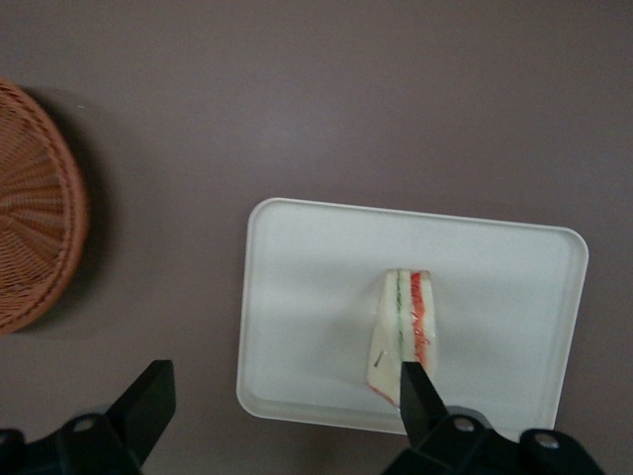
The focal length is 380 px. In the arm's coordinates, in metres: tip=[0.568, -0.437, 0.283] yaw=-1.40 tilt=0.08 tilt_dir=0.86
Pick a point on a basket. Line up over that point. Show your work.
Basket: at (35, 208)
Spot straight below the gripper: (319, 261)
Offset right in the image ≈ -0.322 m
Offset up in the image ≈ 0.067 m
Image right, in the arm's axes = (cos(yaw), sin(yaw)) = (cos(-1.40), sin(-1.40)) = (0.170, -0.985)
Image up, in the arm's axes = (-sin(yaw), cos(yaw)) = (0.985, 0.170)
Move = offset right * image right + offset up * image up = -0.322 * (0.170, -0.985) + 0.067 * (0.985, 0.170) = (0.011, 0.329) m
New position = tip + move = (0.568, -0.437) + (0.011, 0.329) = (0.579, -0.108) m
Distance to move = sqrt(0.011^2 + 0.329^2) = 0.329 m
Lined up to begin with (within 0.02 m)? 0.329 >= 0.02, so no
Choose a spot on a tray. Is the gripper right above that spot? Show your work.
Tray: at (308, 298)
Spot straight below the gripper: (319, 261)
Offset right in the image ≈ -0.015 m
Offset up in the image ≈ -0.043 m
Image right, in the arm's axes = (cos(yaw), sin(yaw)) = (cos(-1.40), sin(-1.40)) = (0.170, -0.985)
Image up, in the arm's axes = (-sin(yaw), cos(yaw)) = (0.985, 0.170)
Move = offset right * image right + offset up * image up = -0.015 * (0.170, -0.985) + (-0.043) * (0.985, 0.170) = (-0.045, 0.007) m
New position = tip + move = (0.568, -0.437) + (-0.045, 0.007) = (0.523, -0.430) m
Distance to move = sqrt((-0.045)^2 + 0.007^2) = 0.046 m
Lined up (within 0.02 m)? 0.046 >= 0.02, so no
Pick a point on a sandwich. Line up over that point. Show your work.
Sandwich: at (405, 337)
Spot straight below the gripper: (319, 261)
Offset right in the image ≈ 0.089 m
Offset up in the image ≈ -0.072 m
Image right, in the arm's axes = (cos(yaw), sin(yaw)) = (cos(-1.40), sin(-1.40)) = (0.170, -0.985)
Image up, in the arm's axes = (-sin(yaw), cos(yaw)) = (0.985, 0.170)
Move = offset right * image right + offset up * image up = 0.089 * (0.170, -0.985) + (-0.072) * (0.985, 0.170) = (-0.056, -0.100) m
New position = tip + move = (0.568, -0.437) + (-0.056, -0.100) = (0.512, -0.537) m
Distance to move = sqrt((-0.056)^2 + (-0.100)^2) = 0.115 m
Lined up to begin with (within 0.02 m)? 0.115 >= 0.02, so no
